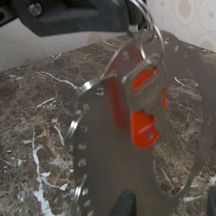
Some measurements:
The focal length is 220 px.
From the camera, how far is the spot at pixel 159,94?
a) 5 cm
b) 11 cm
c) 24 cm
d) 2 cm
b
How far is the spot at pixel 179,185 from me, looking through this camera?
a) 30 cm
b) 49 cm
a
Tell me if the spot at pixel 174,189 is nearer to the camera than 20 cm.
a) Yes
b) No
b
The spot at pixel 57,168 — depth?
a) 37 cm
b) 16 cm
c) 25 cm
a
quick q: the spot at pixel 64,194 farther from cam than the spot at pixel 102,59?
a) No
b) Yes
a
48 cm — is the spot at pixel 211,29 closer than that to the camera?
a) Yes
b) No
b
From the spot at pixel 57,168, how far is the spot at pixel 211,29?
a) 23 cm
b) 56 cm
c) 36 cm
b
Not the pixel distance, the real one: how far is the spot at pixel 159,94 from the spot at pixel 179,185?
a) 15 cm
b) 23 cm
b
